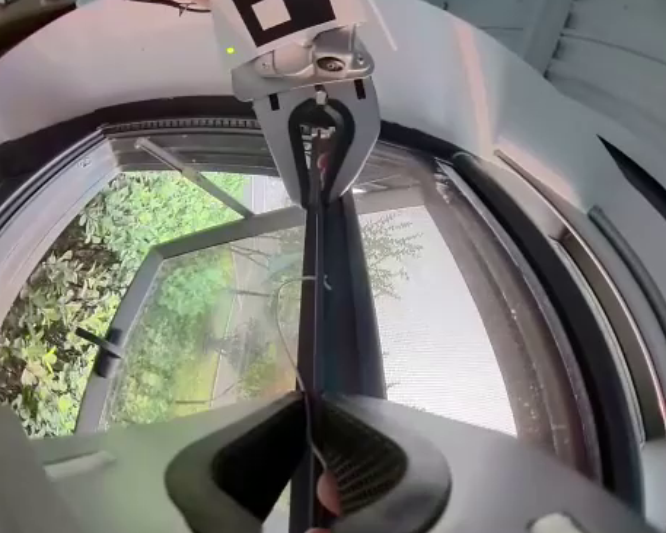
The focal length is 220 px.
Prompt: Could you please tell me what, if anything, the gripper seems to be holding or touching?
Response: A thin, cord-like strand.

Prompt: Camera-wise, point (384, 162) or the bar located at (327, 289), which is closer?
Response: When point (384, 162) and the bar located at (327, 289) are compared by distance to the camera, the closer is the bar located at (327, 289).

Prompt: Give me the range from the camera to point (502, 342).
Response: From the lens, point (502, 342) is about 24.2 cm away.

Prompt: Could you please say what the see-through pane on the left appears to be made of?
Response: It appears to be made of glass.

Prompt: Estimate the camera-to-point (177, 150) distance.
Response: The range from the camera to point (177, 150) is 36.5 cm.

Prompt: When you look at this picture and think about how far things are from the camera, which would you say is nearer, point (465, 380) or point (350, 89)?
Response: Checking point (465, 380) against point (350, 89), the one with less depth is point (350, 89).

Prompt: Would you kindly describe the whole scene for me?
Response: The view is a strongly curved, wide-angle look at a dark-framed window set in a pale wall, with one pane swung open. Green, leafy plants can be seen outside on the left, while the right side looks bright and whitish. Grey and black gripper parts appear at the top and bottom of the picture.

